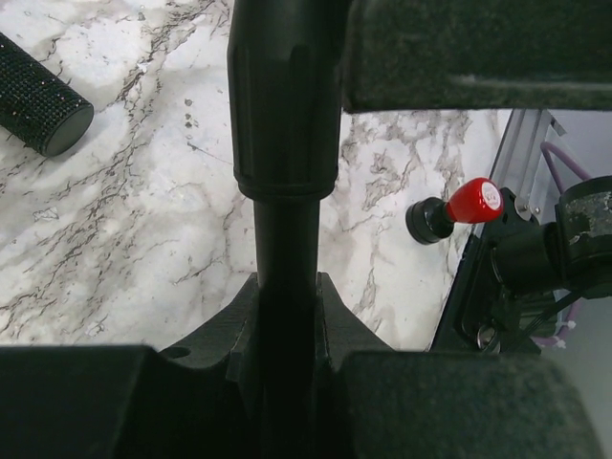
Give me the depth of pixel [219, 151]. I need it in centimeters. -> Roughly 27.2cm from the viewpoint.
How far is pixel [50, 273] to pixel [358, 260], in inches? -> Just about 8.2in.
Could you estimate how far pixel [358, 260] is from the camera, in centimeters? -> Maybe 30.6cm.
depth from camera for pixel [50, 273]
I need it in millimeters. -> It's 199mm away.
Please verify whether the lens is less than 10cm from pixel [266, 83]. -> yes
